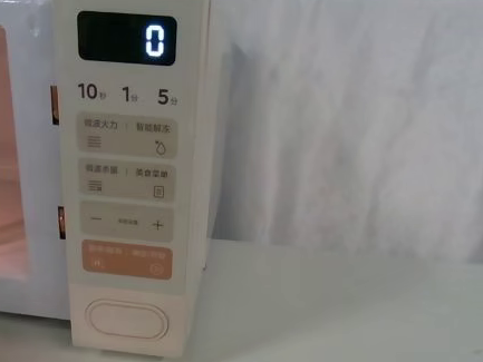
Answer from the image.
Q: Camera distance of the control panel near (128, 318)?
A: Maybe 29.8 centimeters.
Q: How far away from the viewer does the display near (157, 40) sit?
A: 22.7 centimeters.
